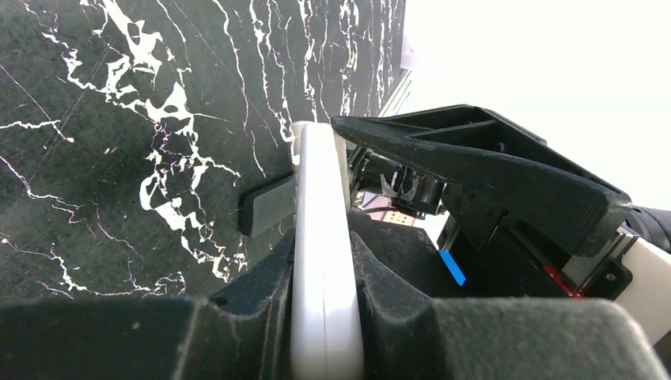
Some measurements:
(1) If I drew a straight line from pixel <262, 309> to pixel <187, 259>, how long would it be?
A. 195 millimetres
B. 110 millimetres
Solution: A
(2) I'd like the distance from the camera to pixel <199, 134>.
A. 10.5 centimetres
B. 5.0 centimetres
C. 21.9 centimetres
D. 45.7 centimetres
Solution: C
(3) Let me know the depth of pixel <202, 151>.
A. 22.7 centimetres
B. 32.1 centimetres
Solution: A
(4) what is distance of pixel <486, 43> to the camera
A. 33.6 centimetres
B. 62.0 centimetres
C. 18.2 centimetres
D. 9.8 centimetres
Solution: B
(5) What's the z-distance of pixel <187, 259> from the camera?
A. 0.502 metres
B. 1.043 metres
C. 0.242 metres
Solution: C
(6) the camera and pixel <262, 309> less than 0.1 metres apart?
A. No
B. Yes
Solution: B
